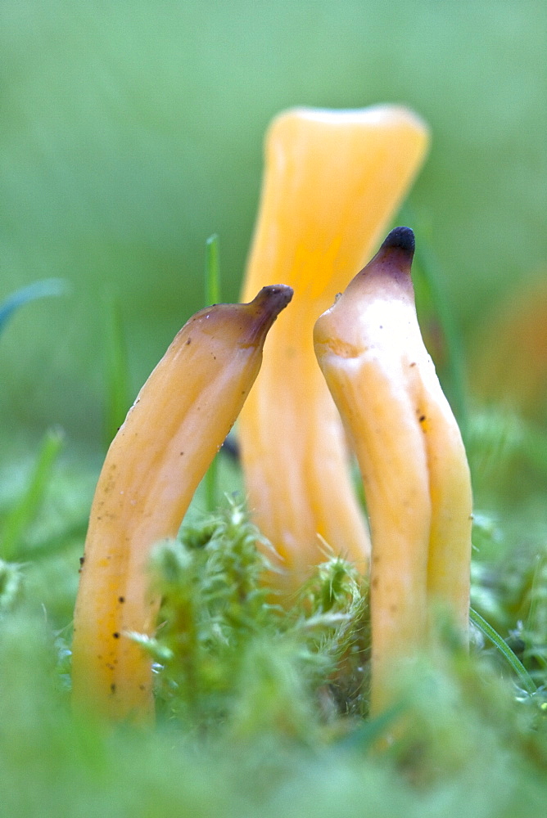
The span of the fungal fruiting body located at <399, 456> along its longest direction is 3.9cm.
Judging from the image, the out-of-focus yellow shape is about 5.2cm long.
